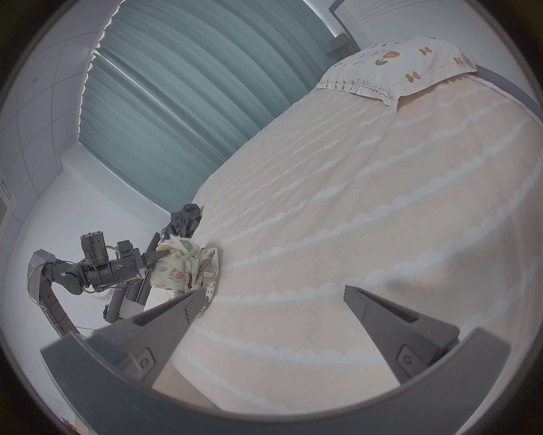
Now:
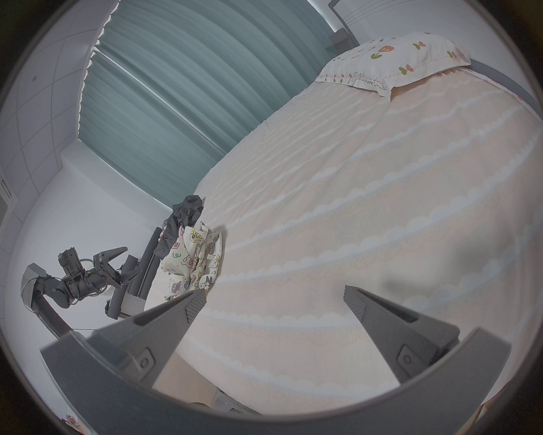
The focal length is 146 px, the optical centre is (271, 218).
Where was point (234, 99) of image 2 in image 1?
[234, 105]
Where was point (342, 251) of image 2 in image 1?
[345, 285]
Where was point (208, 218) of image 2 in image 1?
[206, 229]
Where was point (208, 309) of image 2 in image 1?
[205, 329]
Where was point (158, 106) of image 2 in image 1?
[158, 111]
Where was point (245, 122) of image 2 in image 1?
[244, 130]
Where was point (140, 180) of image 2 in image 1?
[140, 185]
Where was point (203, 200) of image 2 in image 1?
[201, 208]
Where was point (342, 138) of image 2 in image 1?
[346, 152]
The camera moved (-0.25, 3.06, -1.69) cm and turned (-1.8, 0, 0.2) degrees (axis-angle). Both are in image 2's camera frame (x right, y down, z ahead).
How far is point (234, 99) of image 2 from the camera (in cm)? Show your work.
In image 1: (234, 105)
Lens distortion: too large to triangulate
Depth ≈ 115.3 cm
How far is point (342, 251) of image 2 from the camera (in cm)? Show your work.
In image 1: (345, 285)
Lens distortion: too large to triangulate
Depth ≈ 16.8 cm
